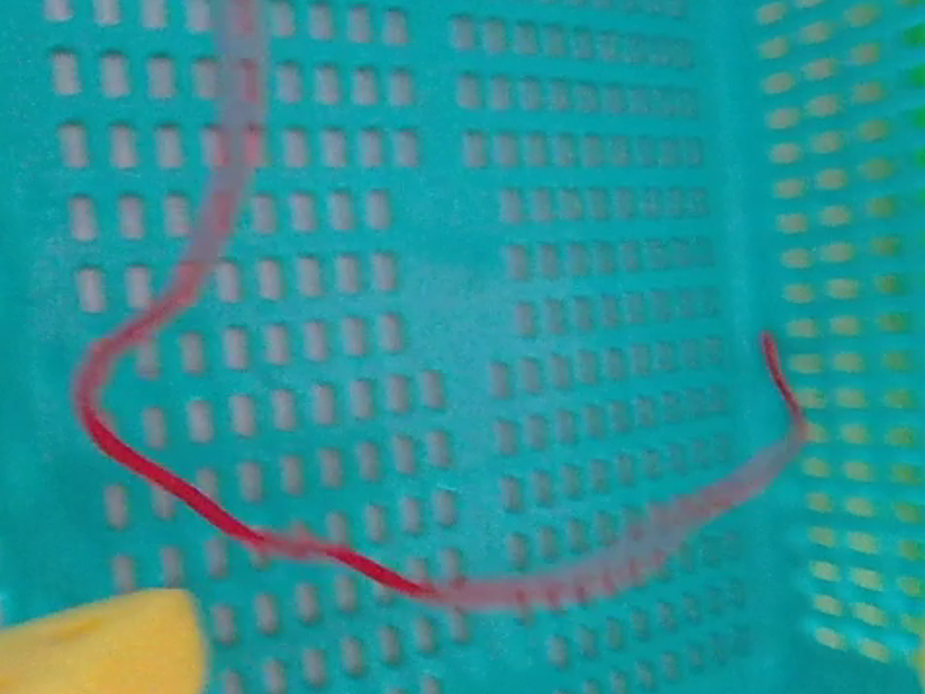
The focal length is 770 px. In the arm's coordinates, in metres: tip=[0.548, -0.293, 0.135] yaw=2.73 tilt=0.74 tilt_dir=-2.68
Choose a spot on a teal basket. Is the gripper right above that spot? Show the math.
Teal basket: at (609, 125)
Going straight down, the gripper lands at: (346, 525)
Offset right in the picture ≈ 0.070 m
Offset up in the picture ≈ 0.106 m
Picture right, in the arm's axes = (cos(yaw), sin(yaw)) = (cos(2.73), sin(2.73)) = (-0.916, 0.400)
Picture up, in the arm's axes = (-sin(yaw), cos(yaw)) = (-0.400, -0.916)
Move = offset right · picture right + offset up · picture up = 0.070 · (-0.916, 0.400) + 0.106 · (-0.400, -0.916) = (-0.107, -0.069) m
Goal = tip + move = (0.548, -0.293) + (-0.107, -0.069) = (0.441, -0.362) m
Distance to move = √((-0.107)² + (-0.069)²) = 0.127 m
Lined up (within 0.02 m)? 0.127 ≥ 0.02, so no
